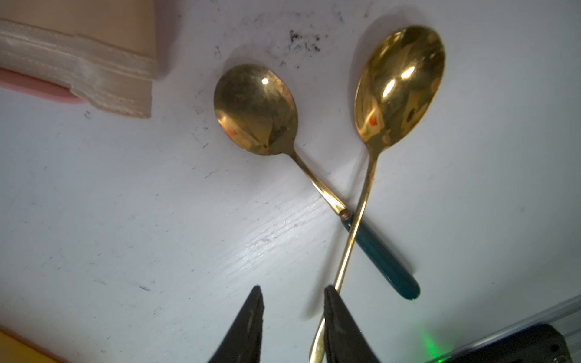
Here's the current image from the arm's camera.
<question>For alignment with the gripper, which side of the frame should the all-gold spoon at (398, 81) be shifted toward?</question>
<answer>left</answer>
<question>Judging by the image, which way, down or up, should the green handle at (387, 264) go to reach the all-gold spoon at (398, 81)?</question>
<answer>up</answer>
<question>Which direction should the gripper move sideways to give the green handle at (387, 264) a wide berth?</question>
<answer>left</answer>
